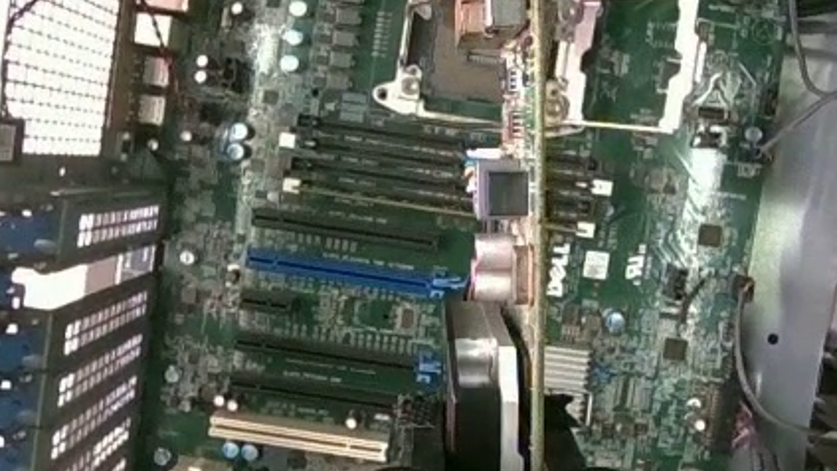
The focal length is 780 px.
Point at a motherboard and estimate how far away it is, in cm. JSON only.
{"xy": [319, 123], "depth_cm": 37.0}
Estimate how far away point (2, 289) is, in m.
0.266
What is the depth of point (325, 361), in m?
0.380
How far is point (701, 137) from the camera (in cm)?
37.5
